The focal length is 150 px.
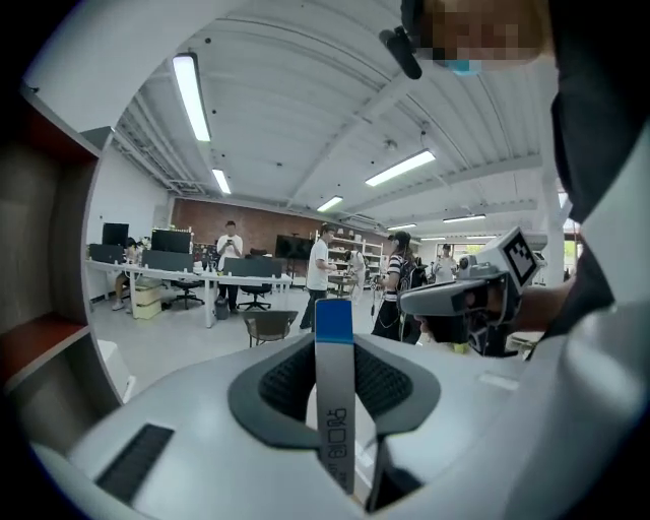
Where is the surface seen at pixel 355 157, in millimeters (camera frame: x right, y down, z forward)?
(477, -1768, 2352)

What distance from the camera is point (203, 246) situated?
1.863m

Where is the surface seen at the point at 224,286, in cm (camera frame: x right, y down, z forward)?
(-183.4, 47.7, 241.6)

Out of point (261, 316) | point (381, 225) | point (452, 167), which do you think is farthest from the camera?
point (381, 225)

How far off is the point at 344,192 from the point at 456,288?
4.058m

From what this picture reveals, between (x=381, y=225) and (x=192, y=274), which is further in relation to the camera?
(x=381, y=225)

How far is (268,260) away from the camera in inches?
83.53

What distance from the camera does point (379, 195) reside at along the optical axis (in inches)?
147.85

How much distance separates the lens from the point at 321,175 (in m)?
3.035

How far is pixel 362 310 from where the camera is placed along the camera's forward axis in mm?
3501

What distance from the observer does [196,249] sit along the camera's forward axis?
1.776 m

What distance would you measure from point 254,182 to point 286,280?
2964 millimetres

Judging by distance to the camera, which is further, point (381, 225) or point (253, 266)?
point (381, 225)

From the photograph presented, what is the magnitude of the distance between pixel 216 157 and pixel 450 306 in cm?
388.9

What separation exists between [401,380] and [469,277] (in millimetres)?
199

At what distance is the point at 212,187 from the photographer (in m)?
3.585

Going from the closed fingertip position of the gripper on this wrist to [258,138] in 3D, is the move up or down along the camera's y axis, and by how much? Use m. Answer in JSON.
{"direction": "up", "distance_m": 2.014}

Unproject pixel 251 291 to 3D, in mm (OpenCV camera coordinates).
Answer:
(-1333, 554, 2479)

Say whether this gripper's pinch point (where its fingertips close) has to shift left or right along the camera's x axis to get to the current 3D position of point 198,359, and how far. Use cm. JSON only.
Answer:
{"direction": "left", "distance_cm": 132.2}

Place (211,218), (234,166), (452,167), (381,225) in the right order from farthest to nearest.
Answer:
1. (381,225)
2. (211,218)
3. (234,166)
4. (452,167)

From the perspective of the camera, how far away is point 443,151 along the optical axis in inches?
67.27

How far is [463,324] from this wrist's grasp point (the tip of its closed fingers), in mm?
196

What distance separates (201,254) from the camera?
1845 mm

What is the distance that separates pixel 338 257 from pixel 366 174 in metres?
2.866

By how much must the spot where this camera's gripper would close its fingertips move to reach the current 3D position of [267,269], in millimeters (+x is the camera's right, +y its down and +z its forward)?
(-878, 84, 2009)

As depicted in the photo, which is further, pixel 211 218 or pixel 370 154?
pixel 211 218

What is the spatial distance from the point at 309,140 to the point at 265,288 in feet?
8.490
